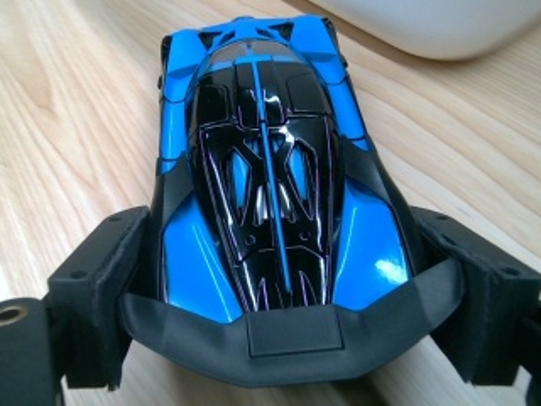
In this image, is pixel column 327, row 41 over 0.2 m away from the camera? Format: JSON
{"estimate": false}

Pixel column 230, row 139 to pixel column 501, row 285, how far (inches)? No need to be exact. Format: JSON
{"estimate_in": 2}

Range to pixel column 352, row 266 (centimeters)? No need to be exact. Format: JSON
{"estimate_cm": 7}

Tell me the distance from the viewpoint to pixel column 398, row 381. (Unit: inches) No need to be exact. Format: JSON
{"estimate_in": 4}

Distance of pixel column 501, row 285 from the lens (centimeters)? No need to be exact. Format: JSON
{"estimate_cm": 6}

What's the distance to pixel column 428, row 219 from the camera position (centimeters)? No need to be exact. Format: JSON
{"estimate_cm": 9}

